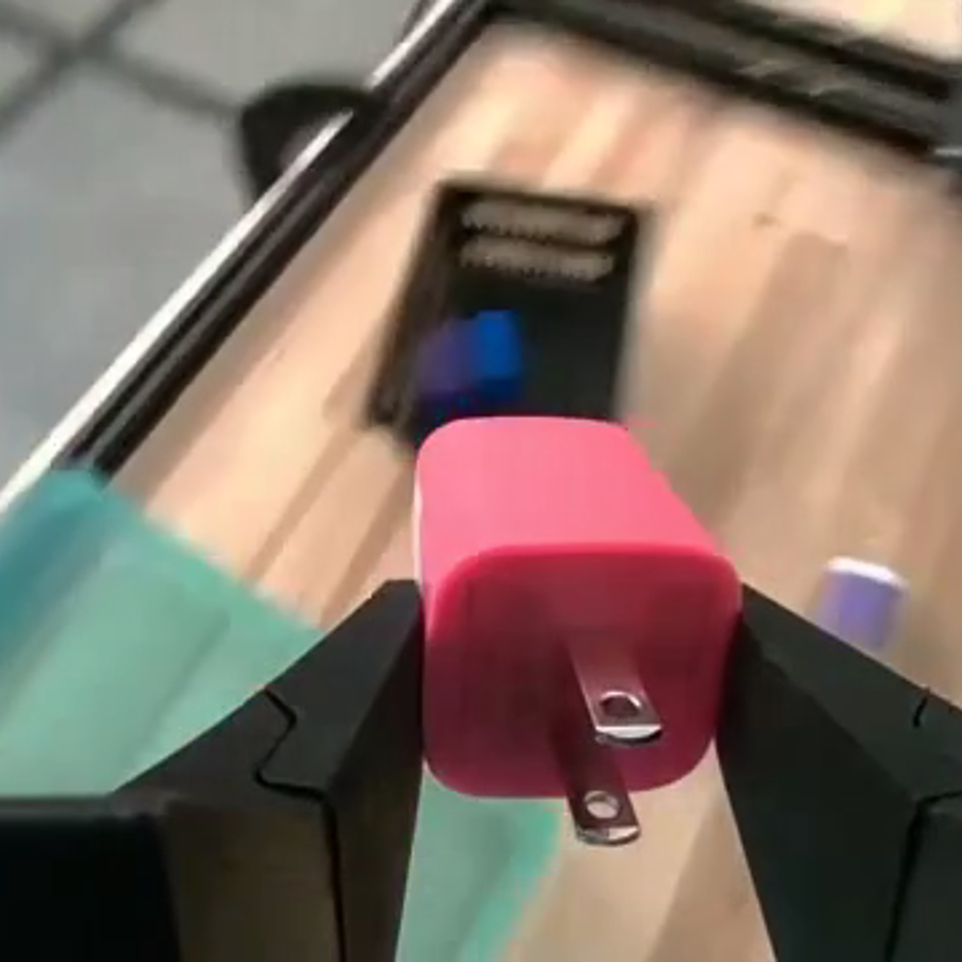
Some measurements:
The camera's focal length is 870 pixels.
What's the camera depth reading for the pink plug block in centimetres? Digits only. Answer: 8.6
Does the width of the pink plug block exceed 2 cm? Return a boolean. Answer: true
